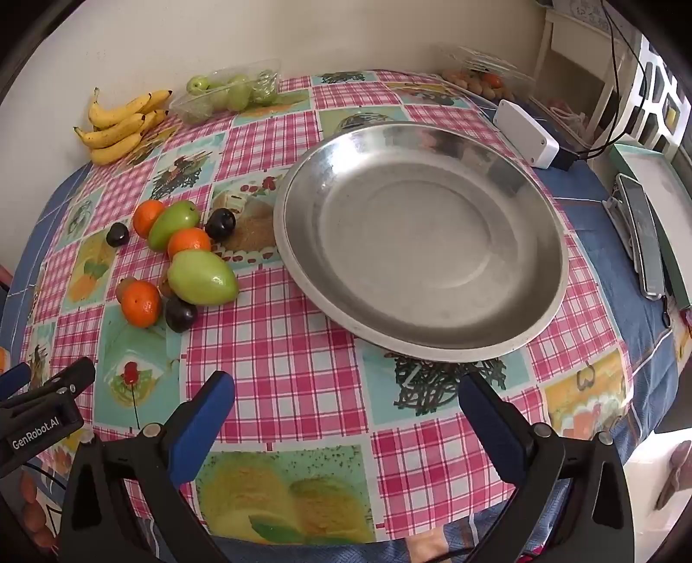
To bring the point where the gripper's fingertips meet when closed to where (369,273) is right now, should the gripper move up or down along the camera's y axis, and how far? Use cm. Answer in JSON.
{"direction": "up", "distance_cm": 5.4}

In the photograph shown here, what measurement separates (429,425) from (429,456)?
0.020 m

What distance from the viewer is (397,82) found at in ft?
1.170

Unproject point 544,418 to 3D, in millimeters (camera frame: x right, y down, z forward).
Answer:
(142, 86, 134)

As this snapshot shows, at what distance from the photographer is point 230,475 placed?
131 mm

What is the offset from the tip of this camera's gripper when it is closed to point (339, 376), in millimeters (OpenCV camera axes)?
(-4, 13, 33)

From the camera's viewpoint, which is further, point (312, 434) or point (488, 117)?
point (488, 117)

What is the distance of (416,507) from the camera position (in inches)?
4.66

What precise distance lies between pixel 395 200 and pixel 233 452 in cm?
23.5

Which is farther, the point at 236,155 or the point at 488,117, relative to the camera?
the point at 488,117

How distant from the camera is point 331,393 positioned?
0.157m

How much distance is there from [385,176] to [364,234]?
7.5 centimetres

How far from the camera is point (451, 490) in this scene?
12.1 centimetres

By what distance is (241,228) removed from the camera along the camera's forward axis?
21.9 centimetres

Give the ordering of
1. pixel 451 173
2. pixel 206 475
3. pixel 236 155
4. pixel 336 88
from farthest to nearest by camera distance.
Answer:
pixel 336 88, pixel 236 155, pixel 451 173, pixel 206 475

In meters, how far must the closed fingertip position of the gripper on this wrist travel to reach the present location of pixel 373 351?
0.043

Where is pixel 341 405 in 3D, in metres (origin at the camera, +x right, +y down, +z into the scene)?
(-0.002, 0.066, 0.154)

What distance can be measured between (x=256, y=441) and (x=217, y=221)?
17.2cm

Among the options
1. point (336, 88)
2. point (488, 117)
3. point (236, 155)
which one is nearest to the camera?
point (236, 155)

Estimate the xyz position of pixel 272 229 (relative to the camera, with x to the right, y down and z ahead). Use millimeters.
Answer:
(-62, -58, 215)

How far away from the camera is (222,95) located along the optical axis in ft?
0.937

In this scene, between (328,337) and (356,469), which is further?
(328,337)

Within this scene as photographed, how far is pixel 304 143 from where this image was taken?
0.269 metres

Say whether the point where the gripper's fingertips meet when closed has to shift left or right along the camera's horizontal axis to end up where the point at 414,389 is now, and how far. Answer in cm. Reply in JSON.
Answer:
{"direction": "right", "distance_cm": 4.2}

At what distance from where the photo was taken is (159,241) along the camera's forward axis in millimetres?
189

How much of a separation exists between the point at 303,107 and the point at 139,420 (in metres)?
0.418

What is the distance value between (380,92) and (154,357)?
453 mm
